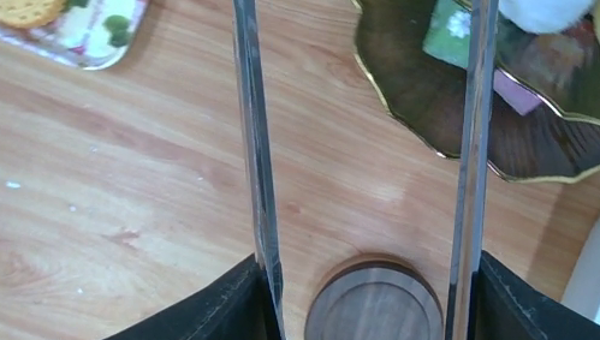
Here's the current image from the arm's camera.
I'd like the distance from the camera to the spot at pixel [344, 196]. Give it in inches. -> 13.8 in
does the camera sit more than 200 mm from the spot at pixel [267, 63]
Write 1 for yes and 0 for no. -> 1
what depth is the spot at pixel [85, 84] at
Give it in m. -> 0.351 m
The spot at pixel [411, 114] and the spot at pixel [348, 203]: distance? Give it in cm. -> 7.6 cm
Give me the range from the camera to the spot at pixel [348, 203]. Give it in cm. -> 35.0 cm
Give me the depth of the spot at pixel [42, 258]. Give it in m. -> 0.353 m
